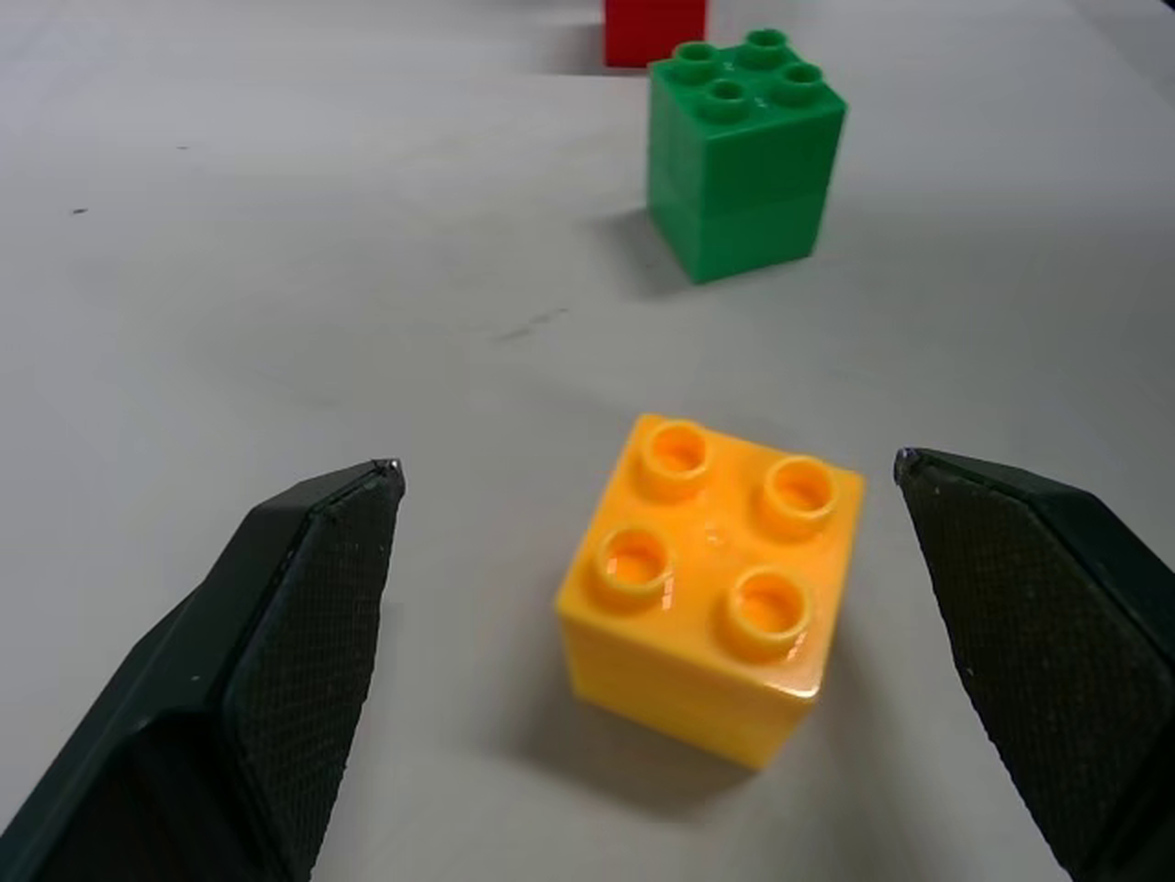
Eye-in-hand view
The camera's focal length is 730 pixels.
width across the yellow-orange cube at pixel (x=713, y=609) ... 3.2 centimeters.
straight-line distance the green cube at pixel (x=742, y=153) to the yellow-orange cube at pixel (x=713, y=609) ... 9.5 centimeters.
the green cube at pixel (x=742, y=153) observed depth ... 14.1 centimeters.
